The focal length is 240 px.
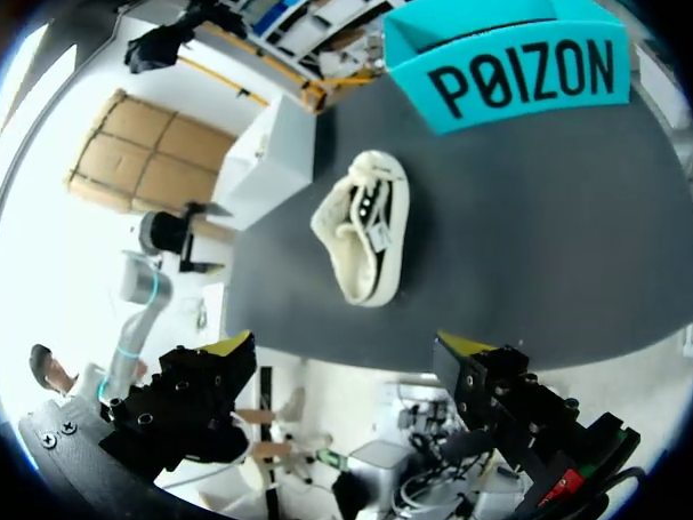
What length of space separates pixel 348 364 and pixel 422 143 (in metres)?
0.395

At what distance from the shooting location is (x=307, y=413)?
4.551 feet

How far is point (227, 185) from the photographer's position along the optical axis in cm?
71.3

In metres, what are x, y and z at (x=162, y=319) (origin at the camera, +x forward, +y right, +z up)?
(1.176, -1.161, -0.387)

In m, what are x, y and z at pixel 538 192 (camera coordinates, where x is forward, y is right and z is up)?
(0.230, 0.247, 0.084)

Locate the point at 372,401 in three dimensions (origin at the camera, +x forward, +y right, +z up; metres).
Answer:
(1.103, 0.136, -0.738)

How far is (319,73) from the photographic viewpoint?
6.809ft

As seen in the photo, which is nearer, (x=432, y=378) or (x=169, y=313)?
(x=432, y=378)

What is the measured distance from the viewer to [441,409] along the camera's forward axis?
750mm

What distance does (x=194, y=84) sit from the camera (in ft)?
4.439

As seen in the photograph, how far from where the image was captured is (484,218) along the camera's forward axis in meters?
0.279

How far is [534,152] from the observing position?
23.5 cm

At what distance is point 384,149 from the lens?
433mm

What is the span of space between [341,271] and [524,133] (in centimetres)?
35.1

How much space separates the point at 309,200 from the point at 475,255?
398 millimetres

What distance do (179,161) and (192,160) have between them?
93mm

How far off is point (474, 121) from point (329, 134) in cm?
39.7

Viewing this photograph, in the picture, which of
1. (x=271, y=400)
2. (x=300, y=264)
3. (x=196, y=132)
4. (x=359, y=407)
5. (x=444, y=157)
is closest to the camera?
(x=444, y=157)

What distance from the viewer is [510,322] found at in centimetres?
22.9

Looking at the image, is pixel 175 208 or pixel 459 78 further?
pixel 175 208

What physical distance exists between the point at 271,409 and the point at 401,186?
6.577ft

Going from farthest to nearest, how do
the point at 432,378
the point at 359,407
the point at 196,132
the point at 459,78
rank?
1. the point at 196,132
2. the point at 359,407
3. the point at 432,378
4. the point at 459,78

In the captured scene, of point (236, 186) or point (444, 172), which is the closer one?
point (444, 172)
